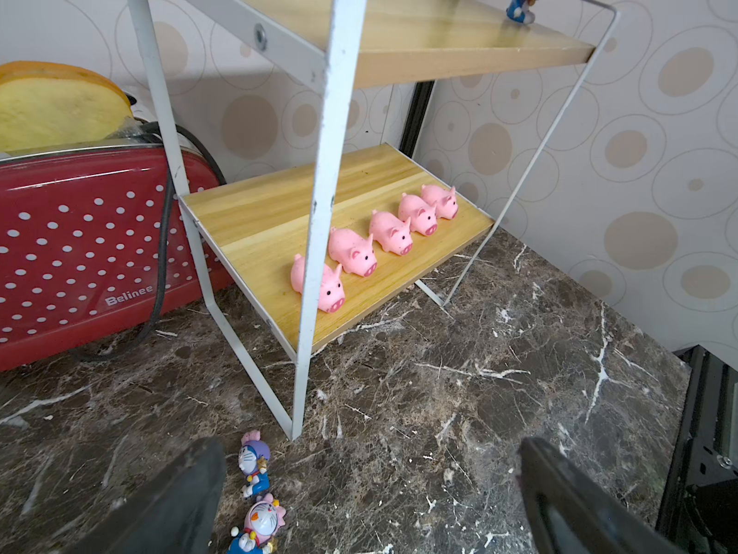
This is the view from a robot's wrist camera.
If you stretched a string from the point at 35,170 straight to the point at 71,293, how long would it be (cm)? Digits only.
11.6

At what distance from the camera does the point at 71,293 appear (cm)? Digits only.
30.3

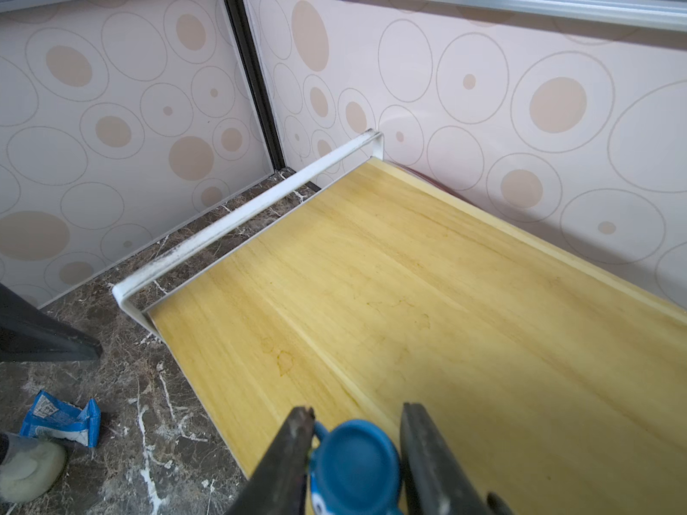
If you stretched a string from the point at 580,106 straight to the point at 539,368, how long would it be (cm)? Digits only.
31.5

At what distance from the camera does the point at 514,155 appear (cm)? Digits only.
38.5

